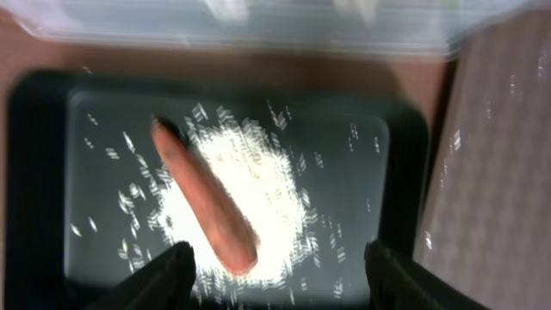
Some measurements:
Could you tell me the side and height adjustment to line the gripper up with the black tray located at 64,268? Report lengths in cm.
left: 17.3 cm, down: 10.9 cm
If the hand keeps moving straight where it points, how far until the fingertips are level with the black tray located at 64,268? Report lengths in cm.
9.0 cm
